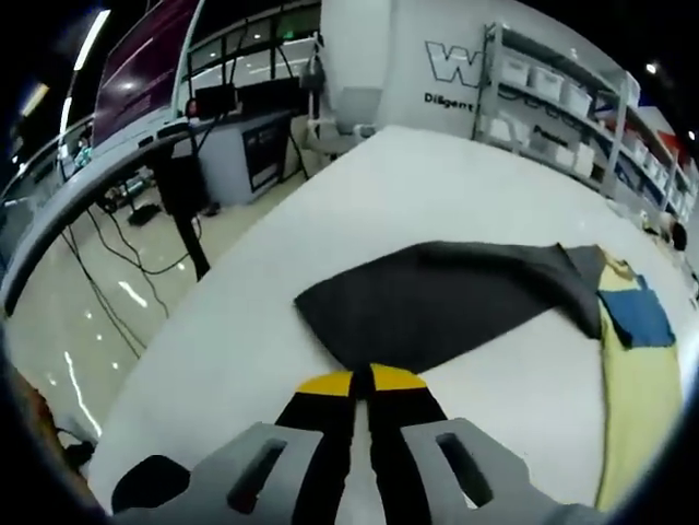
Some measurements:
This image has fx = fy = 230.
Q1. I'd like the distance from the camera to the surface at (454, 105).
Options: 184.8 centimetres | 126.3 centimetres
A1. 184.8 centimetres

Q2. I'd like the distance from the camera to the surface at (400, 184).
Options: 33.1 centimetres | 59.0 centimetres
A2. 33.1 centimetres

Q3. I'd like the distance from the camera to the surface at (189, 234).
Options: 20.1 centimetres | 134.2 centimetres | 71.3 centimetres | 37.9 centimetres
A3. 37.9 centimetres

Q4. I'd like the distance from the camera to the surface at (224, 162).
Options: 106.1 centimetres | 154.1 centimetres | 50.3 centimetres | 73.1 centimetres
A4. 154.1 centimetres

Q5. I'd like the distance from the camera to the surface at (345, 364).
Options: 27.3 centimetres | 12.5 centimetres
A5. 12.5 centimetres

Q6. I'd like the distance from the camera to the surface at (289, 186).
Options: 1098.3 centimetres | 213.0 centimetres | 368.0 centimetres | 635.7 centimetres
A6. 213.0 centimetres

